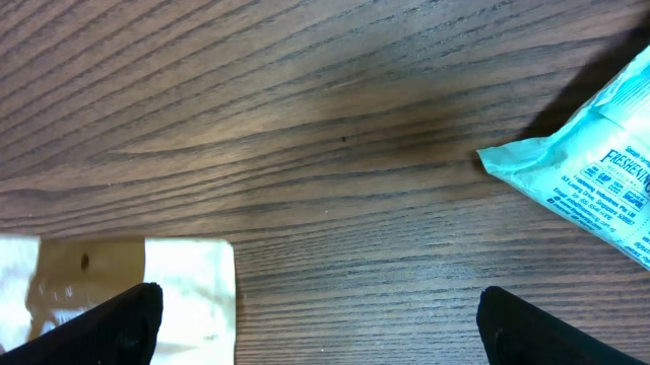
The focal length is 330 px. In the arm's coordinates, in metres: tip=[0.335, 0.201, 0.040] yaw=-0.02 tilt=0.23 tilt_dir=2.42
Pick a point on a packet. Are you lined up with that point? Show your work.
Packet: pixel (579, 168)
Spot straight below the gripper: (342, 232)
Error right in the image: about 0.069 m
Error up in the image: about 0.037 m
Image right, in the arm's axes = (cos(yaw), sin(yaw)) = (cos(-0.02), sin(-0.02)) = (1.000, -0.020)
Image up, in the arm's axes = (-sin(yaw), cos(yaw)) = (0.020, 1.000)
Move = error right * image right + error up * image up = 0.069 * (1.000, -0.020) + 0.037 * (0.020, 1.000) = (0.070, 0.036) m
Target = tip + move = (0.335, 0.201) + (0.070, 0.036) = (0.405, 0.237) m
Distance to move = sqrt(0.070^2 + 0.036^2) = 0.079 m
Lined up (within 0.02 m)? 0.079 >= 0.02, so no
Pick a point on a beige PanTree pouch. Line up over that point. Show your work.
Beige PanTree pouch: pixel (62, 277)
Spot straight below the gripper: (342, 232)
Error right in the image: about -0.158 m
Error up in the image: about -0.043 m
Image right, in the arm's axes = (cos(yaw), sin(yaw)) = (cos(-0.02), sin(-0.02)) = (1.000, -0.020)
Image up, in the arm's axes = (-sin(yaw), cos(yaw)) = (0.020, 1.000)
Move = error right * image right + error up * image up = -0.158 * (1.000, -0.020) + (-0.043) * (0.020, 1.000) = (-0.159, -0.040) m
Target = tip + move = (0.335, 0.201) + (-0.159, -0.040) = (0.176, 0.161) m
Distance to move = sqrt((-0.159)^2 + (-0.040)^2) = 0.164 m
Lined up to begin with (within 0.02 m)? 0.164 >= 0.02, so no
